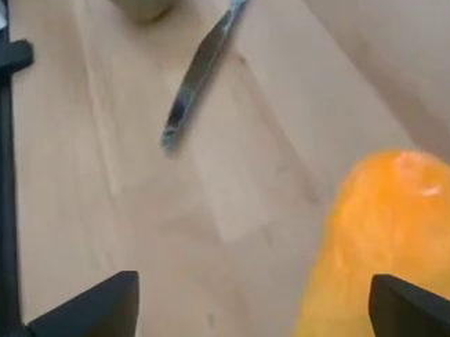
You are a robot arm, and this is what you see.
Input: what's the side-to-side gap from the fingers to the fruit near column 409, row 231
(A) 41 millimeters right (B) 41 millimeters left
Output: (A) 41 millimeters right
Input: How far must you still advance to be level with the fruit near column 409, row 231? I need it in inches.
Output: 0.6 inches
